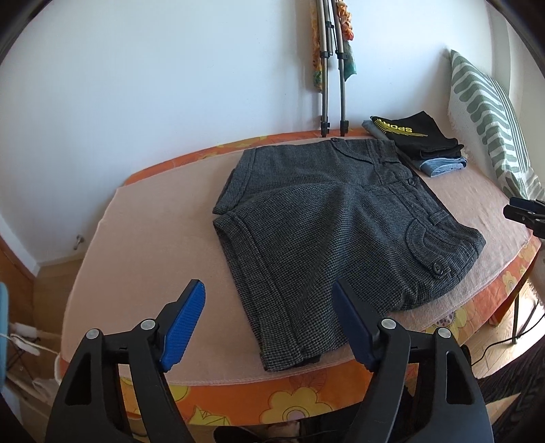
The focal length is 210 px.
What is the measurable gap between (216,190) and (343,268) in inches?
11.57

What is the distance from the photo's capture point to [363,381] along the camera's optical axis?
0.506ft

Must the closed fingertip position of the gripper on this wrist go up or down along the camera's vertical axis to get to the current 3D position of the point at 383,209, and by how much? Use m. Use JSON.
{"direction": "up", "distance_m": 0.061}

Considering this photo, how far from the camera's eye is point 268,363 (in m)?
0.156

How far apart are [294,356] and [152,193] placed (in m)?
0.470

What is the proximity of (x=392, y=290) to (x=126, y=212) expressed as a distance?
20.88 inches

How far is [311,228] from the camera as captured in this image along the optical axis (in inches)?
10.53

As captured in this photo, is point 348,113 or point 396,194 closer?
point 396,194

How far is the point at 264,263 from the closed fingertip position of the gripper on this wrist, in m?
0.129

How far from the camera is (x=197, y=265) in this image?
285mm

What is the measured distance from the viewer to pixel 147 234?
13.69 inches

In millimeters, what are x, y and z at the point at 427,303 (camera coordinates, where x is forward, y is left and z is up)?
(195, -201, -99)

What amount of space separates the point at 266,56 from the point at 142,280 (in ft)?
1.943

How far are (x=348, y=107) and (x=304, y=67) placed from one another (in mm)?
195

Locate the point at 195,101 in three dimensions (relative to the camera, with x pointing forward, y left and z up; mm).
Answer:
(486, 207, 348)

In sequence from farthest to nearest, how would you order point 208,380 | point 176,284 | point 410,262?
point 176,284 → point 410,262 → point 208,380

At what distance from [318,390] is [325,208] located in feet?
0.770

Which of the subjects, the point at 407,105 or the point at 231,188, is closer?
the point at 231,188

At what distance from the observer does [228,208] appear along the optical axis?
12.82 inches

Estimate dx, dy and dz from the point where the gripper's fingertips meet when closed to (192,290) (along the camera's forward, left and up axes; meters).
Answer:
(-0.035, 0.038, 0.003)

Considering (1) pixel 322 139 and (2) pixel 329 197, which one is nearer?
(2) pixel 329 197

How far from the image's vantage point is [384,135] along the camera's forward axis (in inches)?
19.26

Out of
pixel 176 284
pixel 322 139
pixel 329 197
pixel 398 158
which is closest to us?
pixel 176 284

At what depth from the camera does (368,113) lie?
0.576 meters

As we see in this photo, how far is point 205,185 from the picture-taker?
0.431 metres

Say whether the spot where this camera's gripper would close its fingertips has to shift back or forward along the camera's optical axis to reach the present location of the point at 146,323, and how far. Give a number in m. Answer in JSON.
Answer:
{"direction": "back", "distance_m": 0.063}

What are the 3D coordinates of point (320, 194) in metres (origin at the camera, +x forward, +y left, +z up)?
(0.309, -0.078, 0.048)
